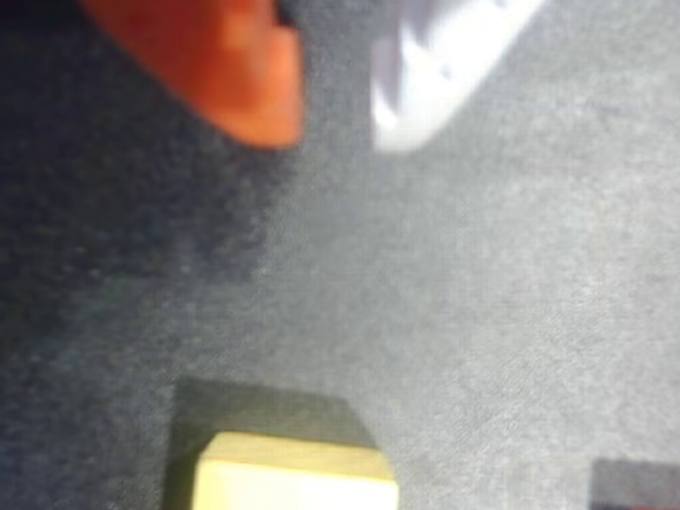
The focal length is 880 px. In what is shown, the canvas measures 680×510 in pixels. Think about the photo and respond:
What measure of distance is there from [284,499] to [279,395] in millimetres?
27

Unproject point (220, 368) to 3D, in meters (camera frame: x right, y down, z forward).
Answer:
(-0.019, 0.018, 0.142)

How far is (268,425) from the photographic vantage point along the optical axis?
0.141m

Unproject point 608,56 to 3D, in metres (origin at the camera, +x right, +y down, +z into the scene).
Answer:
(0.047, -0.035, 0.149)

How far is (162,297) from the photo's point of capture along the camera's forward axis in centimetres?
14.3

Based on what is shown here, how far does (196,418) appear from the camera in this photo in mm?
141

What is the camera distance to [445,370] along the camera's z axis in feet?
0.468

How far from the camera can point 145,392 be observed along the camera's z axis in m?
0.141

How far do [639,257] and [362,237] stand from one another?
0.047 meters

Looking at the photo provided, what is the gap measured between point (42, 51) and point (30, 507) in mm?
75

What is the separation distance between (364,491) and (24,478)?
5.9 centimetres

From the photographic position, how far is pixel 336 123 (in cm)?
14.6

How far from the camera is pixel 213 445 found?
127 mm

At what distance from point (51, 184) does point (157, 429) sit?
44 mm

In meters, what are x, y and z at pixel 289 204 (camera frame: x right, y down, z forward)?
(-0.008, -0.008, 0.145)

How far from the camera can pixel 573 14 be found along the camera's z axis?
150 millimetres

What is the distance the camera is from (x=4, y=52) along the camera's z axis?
5.76 inches

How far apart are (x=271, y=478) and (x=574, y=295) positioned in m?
0.061
